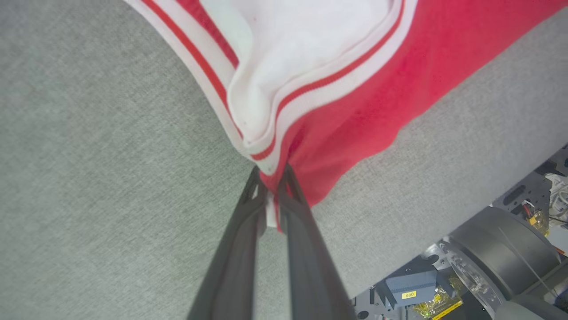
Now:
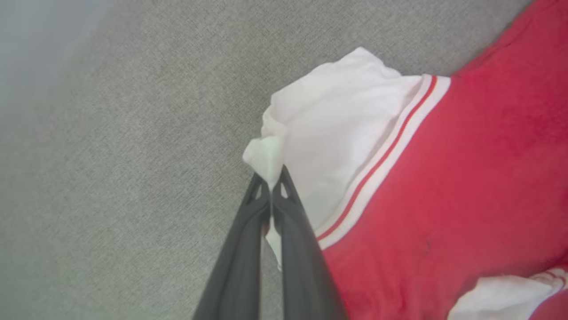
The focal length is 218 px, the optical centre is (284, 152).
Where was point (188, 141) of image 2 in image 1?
out of view
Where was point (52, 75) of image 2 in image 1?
out of view
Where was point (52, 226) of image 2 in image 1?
out of view
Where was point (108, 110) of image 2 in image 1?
out of view
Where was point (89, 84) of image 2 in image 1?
out of view
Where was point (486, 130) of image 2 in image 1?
out of view
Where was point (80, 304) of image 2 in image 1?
out of view
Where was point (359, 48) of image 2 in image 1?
out of view
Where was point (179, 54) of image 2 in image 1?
out of view
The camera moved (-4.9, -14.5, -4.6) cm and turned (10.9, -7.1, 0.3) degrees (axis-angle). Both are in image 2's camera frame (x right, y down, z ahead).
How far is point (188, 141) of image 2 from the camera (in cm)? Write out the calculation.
Same point in image 1: out of view, so can't triangulate
Estimated depth: about 16.1 cm
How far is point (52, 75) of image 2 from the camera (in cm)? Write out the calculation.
Same point in image 1: out of view, so can't triangulate
Estimated depth: about 17.6 cm
